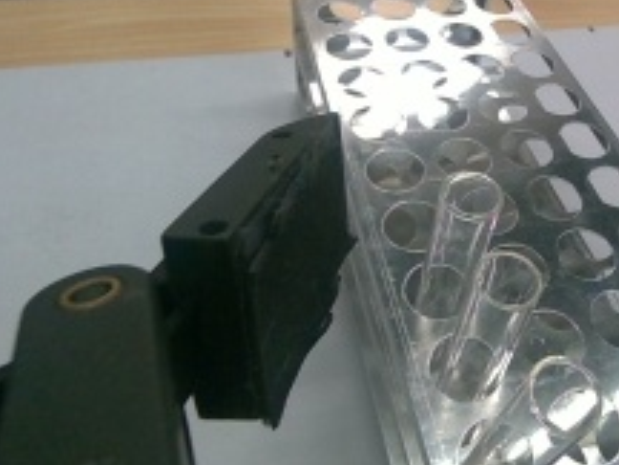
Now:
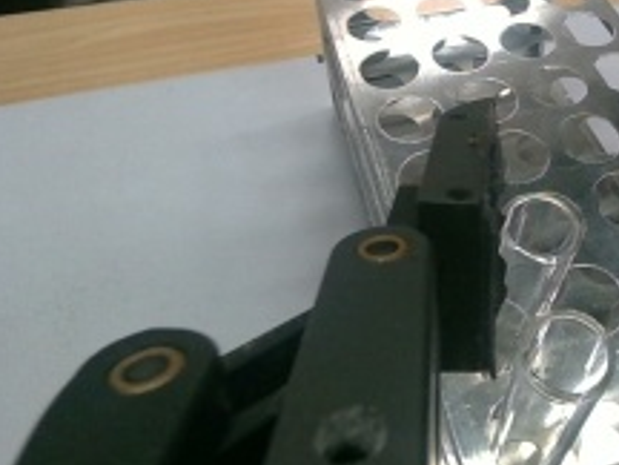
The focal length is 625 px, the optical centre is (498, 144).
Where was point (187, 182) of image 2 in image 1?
[165, 142]
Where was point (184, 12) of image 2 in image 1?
[166, 9]
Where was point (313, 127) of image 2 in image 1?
[279, 108]
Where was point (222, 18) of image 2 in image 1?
[200, 17]
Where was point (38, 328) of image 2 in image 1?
[29, 246]
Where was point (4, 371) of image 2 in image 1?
out of view
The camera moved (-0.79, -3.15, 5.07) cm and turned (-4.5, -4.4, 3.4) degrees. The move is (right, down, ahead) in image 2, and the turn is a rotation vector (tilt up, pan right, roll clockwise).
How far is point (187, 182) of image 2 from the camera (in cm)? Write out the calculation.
In image 1: (165, 142)
Lens distortion: small
Corrected for the turn = (165, 142) rotated by (4.5, 4.4, -3.4) degrees = (223, 111)
Parallax in y = 111 - 182 = -71 px
Pixels from centre = 111 - 144 = -33 px
Depth = (focal length × move down - pixels from centre × move ahead) / parallax = (625 × (-3.15) - (-33) × 5.07) / (-71) = (-1968.75 - (-167.31)) / (-71) = -1801.44 / (-71) = 25.4 cm
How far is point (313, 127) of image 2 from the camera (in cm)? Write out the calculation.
In image 1: (279, 108)
Lens distortion: small
Corrected for the turn = (279, 108) rotated by (4.5, 4.4, -3.4) degrees = (327, 71)
Parallax in y = 71 - 127 = -56 px
Pixels from centre = 71 - 144 = -73 px
Depth = (focal length × move down - pixels from centre × move ahead) / parallax = (625 × (-3.15) - (-73) × 5.07) / (-56) = (-1968.75 - (-370.11)) / (-56) = -1598.64 / (-56) = 28.5 cm
